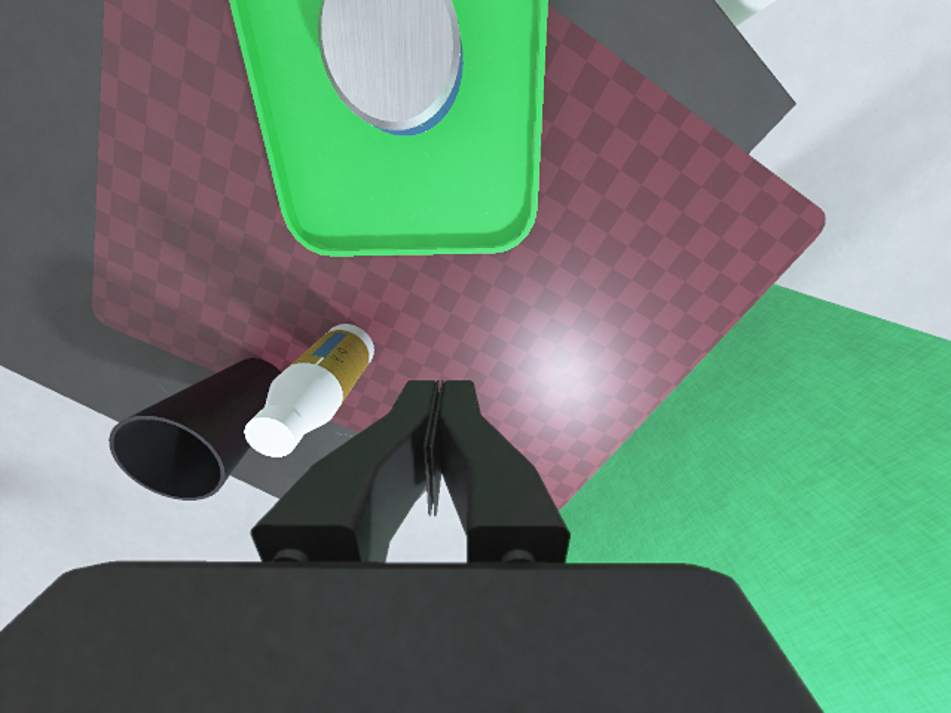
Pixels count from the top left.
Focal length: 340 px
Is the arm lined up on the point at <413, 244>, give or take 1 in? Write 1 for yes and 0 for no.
0

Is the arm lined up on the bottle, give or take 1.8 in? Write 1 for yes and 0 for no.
0

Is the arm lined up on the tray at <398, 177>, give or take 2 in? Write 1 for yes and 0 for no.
0

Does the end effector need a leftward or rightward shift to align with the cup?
left

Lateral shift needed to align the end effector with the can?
left by 1.5 in

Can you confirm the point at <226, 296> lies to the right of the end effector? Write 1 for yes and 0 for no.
0

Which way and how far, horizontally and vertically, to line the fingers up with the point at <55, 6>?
left by 10.5 in and up by 6.8 in

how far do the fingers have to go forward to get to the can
approx. 6.7 in

